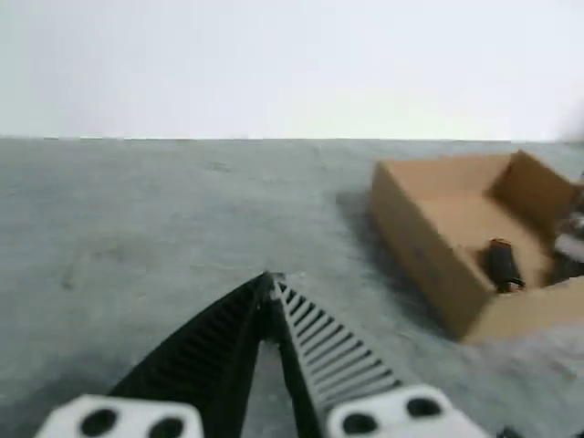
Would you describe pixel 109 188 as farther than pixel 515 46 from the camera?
No

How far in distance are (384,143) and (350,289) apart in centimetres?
24.8

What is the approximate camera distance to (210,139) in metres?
0.447

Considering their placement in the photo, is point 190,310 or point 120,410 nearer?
point 120,410

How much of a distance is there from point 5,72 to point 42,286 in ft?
0.833

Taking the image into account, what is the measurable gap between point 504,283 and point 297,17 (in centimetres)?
29.8

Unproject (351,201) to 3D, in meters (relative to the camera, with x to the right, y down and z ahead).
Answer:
(0.054, -0.017, 0.374)

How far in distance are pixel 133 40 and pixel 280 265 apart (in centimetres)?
26.4

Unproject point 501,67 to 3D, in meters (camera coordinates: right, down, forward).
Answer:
(0.230, -0.167, 0.455)

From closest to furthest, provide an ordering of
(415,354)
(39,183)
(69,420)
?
(69,420) < (415,354) < (39,183)

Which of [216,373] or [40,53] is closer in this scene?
[216,373]

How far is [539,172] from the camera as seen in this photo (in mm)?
360

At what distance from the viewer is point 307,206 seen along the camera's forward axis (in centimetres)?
36.0

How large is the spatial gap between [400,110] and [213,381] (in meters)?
0.439

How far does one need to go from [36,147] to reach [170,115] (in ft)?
0.431

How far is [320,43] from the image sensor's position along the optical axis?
414 millimetres

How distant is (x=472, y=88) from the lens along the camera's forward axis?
46.6cm

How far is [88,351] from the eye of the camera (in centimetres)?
22.6

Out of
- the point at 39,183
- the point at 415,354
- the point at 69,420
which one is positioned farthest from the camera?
the point at 39,183

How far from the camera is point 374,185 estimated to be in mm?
346

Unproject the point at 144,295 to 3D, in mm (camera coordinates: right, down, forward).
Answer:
(-94, 48, 262)

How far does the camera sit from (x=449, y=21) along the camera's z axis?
41.7cm

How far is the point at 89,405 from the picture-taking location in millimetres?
74
